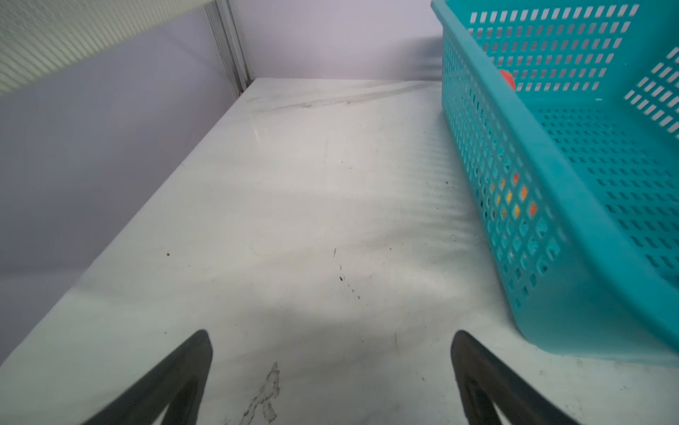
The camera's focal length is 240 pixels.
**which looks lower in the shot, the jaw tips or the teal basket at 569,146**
the jaw tips

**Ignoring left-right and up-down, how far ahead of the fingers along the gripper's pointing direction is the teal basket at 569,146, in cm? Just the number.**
18.0

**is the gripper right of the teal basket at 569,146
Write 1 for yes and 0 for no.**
0

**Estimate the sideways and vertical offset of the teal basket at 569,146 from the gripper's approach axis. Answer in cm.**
right 24.5, up 3.2

